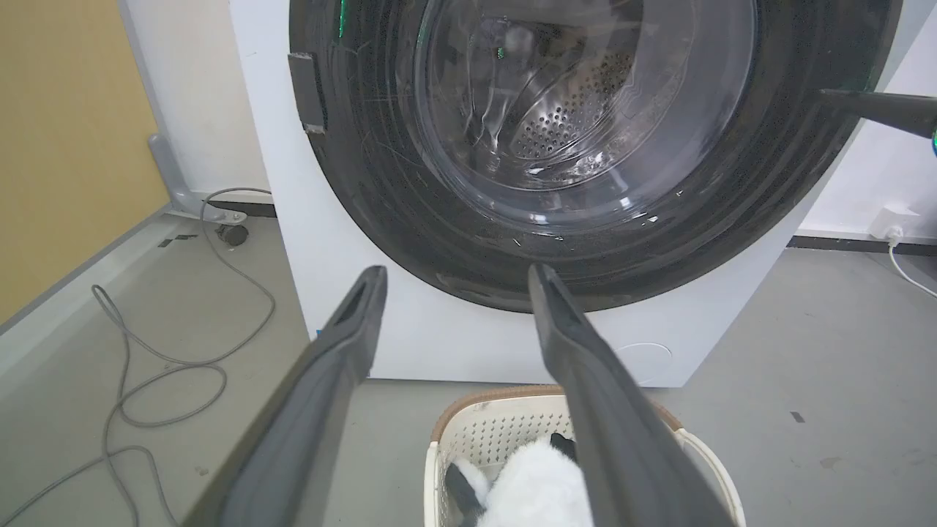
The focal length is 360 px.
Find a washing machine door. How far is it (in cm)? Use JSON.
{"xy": [585, 249], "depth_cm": 41.4}
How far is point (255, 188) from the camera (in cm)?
96.1
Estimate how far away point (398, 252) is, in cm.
39.4
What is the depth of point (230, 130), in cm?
87.1
